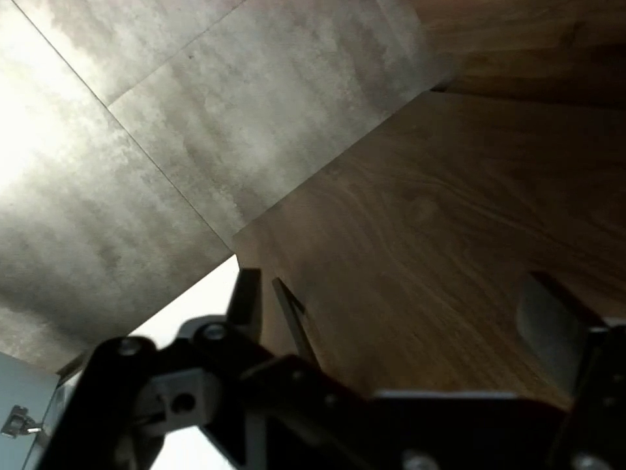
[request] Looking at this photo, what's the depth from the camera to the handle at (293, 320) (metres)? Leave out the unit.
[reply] 0.397
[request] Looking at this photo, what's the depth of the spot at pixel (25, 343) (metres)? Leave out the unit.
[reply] 0.852
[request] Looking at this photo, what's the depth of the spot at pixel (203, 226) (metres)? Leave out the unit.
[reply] 0.860
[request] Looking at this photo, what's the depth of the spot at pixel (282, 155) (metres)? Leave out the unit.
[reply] 0.853
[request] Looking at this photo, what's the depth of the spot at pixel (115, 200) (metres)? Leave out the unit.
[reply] 0.810
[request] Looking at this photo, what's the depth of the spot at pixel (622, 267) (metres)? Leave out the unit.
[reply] 0.292
